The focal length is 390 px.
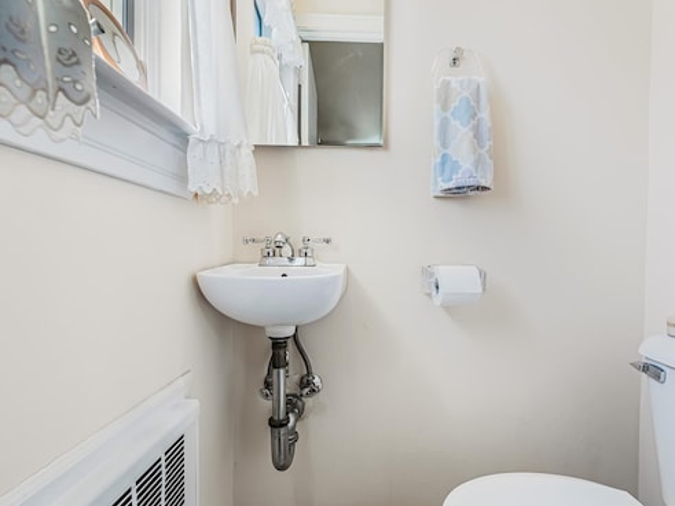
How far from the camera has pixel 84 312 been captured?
0.61m

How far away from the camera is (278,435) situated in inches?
45.3

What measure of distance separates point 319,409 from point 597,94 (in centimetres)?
133

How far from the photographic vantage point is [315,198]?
123 cm

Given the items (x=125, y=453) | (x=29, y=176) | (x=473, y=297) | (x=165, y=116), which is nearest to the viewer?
(x=29, y=176)

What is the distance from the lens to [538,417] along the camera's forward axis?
122cm

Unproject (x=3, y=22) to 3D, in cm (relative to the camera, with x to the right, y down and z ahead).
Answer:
(-27, -19, 34)

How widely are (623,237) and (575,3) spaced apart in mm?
762

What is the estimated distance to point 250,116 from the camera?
120 cm

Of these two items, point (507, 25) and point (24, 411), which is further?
point (507, 25)

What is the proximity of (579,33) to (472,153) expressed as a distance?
0.57 meters

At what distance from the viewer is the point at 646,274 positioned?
1.17 meters

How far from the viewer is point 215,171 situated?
872mm

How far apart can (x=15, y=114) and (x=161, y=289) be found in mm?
494

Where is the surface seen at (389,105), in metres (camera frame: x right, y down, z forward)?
(0.17, -0.47, 1.21)

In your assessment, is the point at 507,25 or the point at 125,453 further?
the point at 507,25

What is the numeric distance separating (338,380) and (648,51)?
4.73 ft

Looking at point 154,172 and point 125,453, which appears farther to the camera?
point 154,172

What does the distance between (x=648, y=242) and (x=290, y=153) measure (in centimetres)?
117

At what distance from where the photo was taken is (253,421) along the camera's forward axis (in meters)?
1.28

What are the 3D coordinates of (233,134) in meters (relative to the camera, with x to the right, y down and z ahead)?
(-0.23, -0.27, 0.90)

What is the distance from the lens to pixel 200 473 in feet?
3.29

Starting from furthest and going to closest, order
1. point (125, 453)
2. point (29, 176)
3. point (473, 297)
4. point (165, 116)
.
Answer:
point (473, 297)
point (165, 116)
point (125, 453)
point (29, 176)
